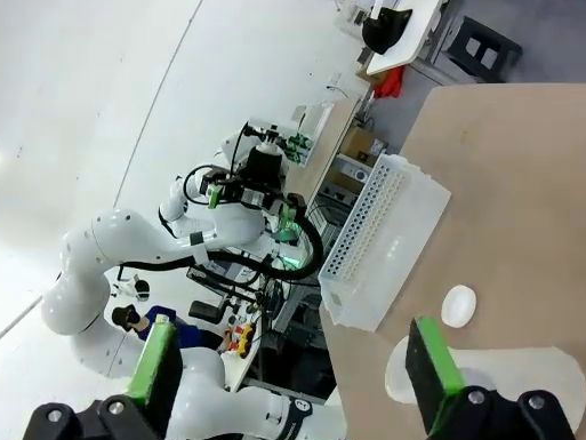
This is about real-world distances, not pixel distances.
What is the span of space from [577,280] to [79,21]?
4.97 meters

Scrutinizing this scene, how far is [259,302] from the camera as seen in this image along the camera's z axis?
7.268 ft

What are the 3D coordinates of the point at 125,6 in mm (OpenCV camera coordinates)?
(-1829, -2351, 3854)

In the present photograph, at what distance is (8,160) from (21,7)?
1892 millimetres

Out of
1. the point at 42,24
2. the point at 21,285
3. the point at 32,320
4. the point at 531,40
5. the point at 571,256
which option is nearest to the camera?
the point at 571,256

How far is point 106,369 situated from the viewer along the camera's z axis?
0.74 m

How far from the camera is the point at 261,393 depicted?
85.6 centimetres

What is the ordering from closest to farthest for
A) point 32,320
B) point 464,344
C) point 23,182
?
1. point 464,344
2. point 32,320
3. point 23,182

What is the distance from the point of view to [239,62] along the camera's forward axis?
164.57 inches

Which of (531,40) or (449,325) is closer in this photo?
(449,325)

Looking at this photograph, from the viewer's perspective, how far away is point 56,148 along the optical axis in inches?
167.43

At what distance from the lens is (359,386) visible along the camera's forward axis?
0.64m

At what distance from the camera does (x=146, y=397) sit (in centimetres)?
10.0

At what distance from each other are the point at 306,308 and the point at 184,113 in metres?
2.91

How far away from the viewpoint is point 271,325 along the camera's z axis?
2.05m

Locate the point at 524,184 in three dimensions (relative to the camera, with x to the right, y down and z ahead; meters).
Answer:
(0.289, -0.043, 0.458)

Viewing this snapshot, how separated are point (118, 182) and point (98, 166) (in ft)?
0.99

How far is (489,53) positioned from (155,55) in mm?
3401

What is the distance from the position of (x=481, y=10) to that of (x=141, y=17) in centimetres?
340.7

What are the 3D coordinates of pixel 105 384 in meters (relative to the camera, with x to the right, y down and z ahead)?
(-1.524, 1.355, 2.958)

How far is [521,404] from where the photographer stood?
0.09 meters

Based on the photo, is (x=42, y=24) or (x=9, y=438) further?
(x=42, y=24)

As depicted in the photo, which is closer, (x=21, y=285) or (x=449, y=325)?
(x=449, y=325)
